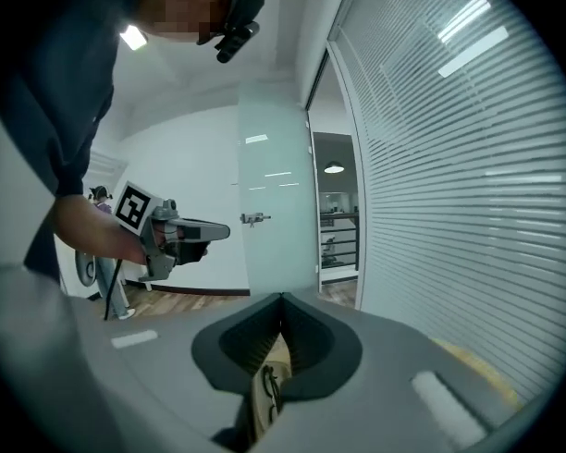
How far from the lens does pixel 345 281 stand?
1.86m

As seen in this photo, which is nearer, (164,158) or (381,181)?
(381,181)

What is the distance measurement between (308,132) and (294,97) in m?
0.47

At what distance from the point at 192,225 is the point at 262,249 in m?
0.94

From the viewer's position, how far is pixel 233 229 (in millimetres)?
1627

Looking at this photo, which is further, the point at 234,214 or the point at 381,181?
the point at 234,214

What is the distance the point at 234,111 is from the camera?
58.74 inches

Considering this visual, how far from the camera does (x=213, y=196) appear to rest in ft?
5.18

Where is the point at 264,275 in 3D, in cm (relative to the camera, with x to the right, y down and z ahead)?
(-16.1, 42.4, 114.9)

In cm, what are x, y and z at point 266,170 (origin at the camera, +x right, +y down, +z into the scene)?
(-13.6, -47.2, 112.5)

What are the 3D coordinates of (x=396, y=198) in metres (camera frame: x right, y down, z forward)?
(0.439, -0.109, 0.450)

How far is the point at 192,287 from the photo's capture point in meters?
1.66

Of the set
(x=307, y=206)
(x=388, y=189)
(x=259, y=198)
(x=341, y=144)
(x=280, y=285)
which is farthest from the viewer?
(x=341, y=144)

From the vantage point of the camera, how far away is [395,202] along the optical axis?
18.00 inches

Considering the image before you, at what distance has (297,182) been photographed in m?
1.36

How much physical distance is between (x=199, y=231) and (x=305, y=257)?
4.495ft

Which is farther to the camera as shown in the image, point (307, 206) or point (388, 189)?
point (307, 206)

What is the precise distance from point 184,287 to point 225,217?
1.21m

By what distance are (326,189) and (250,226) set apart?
6.218ft

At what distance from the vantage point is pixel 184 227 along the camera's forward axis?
0.662ft

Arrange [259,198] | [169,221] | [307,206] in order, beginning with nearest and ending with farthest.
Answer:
[169,221] → [259,198] → [307,206]

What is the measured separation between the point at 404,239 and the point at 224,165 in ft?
5.94

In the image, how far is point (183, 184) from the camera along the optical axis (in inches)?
60.69
